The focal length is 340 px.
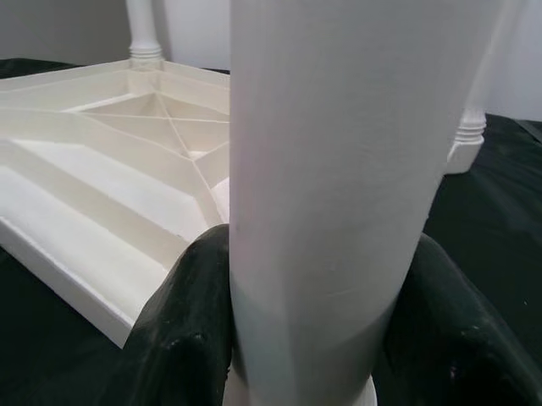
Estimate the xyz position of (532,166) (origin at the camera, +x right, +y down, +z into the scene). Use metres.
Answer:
(0.303, -0.037, 0.392)

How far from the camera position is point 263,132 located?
52mm

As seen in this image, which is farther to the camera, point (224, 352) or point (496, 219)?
point (496, 219)

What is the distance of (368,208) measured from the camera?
5.1cm

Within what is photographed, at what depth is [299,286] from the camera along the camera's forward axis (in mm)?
56

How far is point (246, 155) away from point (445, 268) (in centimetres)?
4.2

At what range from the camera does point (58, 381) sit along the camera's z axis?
15.3 centimetres

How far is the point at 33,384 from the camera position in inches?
5.95

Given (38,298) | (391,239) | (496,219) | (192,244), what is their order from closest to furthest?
(391,239) < (192,244) < (38,298) < (496,219)

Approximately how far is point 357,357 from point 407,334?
10 millimetres

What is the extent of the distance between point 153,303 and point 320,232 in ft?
0.109

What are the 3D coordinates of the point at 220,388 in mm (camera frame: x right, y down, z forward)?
(-9, 35, 62)

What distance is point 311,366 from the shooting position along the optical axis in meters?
0.063

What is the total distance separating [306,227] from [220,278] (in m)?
0.023

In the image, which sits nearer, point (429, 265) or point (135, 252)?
point (429, 265)

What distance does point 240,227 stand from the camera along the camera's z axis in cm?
5.8

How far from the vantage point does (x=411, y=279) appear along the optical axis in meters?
0.064
